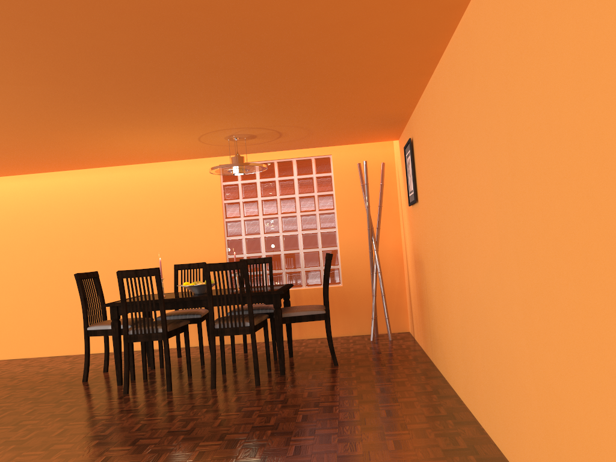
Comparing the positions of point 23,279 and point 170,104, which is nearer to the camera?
point 170,104

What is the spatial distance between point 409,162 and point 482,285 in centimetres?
190

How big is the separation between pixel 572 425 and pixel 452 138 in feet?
4.79

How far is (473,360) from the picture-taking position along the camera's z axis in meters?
2.43

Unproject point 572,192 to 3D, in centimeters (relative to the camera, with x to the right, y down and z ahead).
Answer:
(62, -9, 125)

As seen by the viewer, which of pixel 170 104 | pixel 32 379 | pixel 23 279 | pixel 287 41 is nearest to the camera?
pixel 287 41

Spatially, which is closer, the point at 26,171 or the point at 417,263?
the point at 417,263

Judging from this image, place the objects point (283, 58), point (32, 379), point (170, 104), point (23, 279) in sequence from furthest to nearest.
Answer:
point (23, 279), point (32, 379), point (170, 104), point (283, 58)

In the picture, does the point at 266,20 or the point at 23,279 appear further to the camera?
the point at 23,279

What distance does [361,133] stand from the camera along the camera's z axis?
4.18 m

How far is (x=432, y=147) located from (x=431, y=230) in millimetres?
547

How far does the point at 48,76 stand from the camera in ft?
7.91

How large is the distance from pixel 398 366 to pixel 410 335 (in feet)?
3.93

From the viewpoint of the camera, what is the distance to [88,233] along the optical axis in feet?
17.0

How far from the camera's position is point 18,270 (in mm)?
5228

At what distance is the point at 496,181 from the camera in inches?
72.6

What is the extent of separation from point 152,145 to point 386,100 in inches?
71.5

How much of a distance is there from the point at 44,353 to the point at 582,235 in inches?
206

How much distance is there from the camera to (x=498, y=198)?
1.84 m

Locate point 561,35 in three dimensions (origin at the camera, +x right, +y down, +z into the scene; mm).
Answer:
(589, -455, 1240)

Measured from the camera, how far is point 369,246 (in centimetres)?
473

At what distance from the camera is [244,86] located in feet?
9.16

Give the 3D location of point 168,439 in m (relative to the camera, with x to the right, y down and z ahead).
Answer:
(-0.66, 0.98, 2.52)
